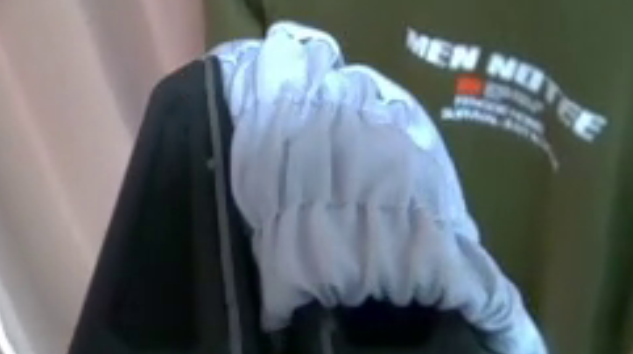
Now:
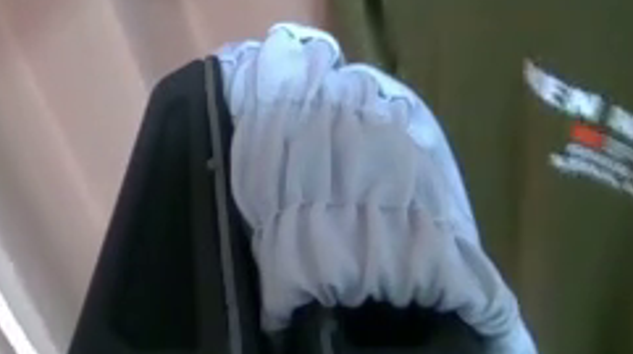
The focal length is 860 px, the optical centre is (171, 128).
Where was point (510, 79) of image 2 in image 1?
[396, 49]
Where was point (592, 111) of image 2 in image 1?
[472, 63]
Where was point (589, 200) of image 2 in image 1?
[477, 142]
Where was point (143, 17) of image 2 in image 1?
out of view
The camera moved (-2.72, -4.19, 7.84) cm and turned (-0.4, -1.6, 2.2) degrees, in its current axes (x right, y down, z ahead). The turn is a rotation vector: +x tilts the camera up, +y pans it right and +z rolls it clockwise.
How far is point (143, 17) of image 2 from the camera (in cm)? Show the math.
Same point in image 1: out of view, so can't triangulate
Depth by eye ≈ 67.2 cm
